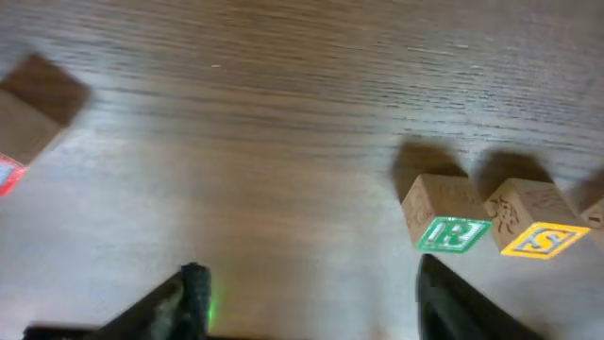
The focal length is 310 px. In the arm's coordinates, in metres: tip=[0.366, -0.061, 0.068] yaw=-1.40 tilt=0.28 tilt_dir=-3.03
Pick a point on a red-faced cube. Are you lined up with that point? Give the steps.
Red-faced cube: at (27, 119)
Spot straight below the gripper: (304, 135)
Gap right in the image ~ -0.126 m
Gap up in the image ~ 0.013 m
Image right, in the arm's axes = (cos(yaw), sin(yaw)) = (cos(-1.40), sin(-1.40)) = (0.170, -0.985)
Image up, in the arm's axes = (-sin(yaw), cos(yaw)) = (0.985, 0.170)
Move = gap right * image right + gap up * image up = -0.126 * (0.170, -0.985) + 0.013 * (0.985, 0.170) = (-0.009, 0.126) m
Target = tip + move = (0.366, -0.061) + (-0.009, 0.126) = (0.357, 0.065) m
Length of the move = sqrt((-0.009)**2 + 0.126**2) = 0.126 m
Lined up (within 0.02 m)? 0.126 >= 0.02, so no
